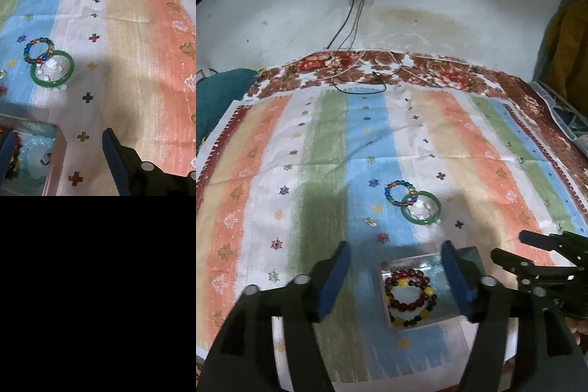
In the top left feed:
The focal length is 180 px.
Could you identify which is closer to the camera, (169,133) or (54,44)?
(169,133)

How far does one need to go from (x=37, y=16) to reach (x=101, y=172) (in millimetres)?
322

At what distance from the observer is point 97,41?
29.8 centimetres

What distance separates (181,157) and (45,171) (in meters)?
0.192

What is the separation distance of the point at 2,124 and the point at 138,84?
0.682 ft

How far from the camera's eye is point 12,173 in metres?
0.204

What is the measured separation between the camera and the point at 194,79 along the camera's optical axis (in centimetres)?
28.3

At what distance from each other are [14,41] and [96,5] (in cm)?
18.9

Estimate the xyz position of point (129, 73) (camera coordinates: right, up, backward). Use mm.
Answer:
(52, 39, -277)

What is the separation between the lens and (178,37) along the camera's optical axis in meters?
0.317

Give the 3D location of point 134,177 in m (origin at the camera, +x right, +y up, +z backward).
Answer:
(0.019, -0.038, -0.077)

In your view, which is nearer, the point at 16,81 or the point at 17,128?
the point at 17,128

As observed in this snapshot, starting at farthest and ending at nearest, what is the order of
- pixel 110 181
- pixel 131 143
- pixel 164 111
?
pixel 164 111, pixel 131 143, pixel 110 181

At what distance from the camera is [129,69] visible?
280 millimetres

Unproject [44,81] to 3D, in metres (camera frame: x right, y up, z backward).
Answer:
(-0.084, 0.025, -0.265)

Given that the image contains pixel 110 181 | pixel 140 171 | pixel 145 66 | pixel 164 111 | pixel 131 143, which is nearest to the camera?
pixel 140 171

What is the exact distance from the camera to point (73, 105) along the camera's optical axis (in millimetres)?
252

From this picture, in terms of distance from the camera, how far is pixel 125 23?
320 millimetres

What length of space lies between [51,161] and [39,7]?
0.333 metres

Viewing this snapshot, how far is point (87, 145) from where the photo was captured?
0.228m

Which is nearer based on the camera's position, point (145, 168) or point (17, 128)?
point (145, 168)

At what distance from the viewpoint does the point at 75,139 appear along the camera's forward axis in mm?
233

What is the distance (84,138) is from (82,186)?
66 millimetres
